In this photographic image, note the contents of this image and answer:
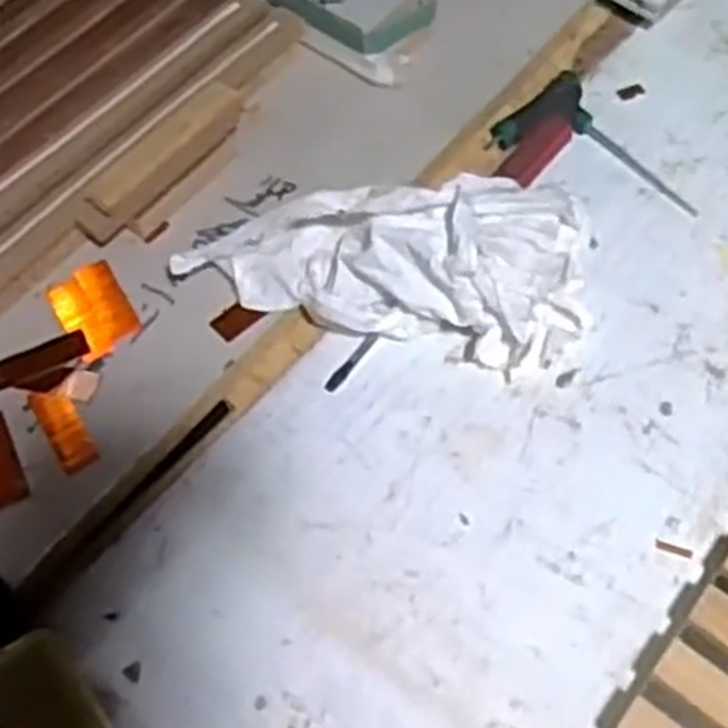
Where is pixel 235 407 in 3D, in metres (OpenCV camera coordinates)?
(-0.069, 0.023, 0.557)

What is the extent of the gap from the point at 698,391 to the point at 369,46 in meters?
0.283

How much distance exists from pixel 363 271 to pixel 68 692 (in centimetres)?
24.5

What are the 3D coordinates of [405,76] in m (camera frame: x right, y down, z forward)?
(0.027, -0.181, 0.642)

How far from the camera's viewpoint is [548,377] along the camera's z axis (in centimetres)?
55.7

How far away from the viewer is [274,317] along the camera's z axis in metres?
0.567

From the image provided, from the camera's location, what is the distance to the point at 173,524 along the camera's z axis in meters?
0.527

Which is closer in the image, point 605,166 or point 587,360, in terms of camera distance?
point 587,360

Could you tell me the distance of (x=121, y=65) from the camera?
25.09 inches

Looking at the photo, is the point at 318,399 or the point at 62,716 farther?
the point at 318,399

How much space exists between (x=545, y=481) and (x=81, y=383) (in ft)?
0.808

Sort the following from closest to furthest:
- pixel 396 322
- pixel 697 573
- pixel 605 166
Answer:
pixel 697 573, pixel 396 322, pixel 605 166

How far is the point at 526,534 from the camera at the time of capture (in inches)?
20.29

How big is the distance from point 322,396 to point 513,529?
12.4 centimetres

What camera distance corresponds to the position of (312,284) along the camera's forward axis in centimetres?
55.6

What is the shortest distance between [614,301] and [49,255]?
0.316 meters

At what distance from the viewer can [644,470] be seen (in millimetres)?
528

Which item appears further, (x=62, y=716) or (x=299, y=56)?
(x=299, y=56)

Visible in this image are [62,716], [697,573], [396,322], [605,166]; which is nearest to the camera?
[62,716]

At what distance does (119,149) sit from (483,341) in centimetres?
23.5

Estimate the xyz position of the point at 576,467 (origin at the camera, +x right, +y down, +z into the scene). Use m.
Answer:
(0.110, 0.053, 0.533)

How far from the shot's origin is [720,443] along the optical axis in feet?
1.749

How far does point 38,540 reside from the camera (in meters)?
0.511
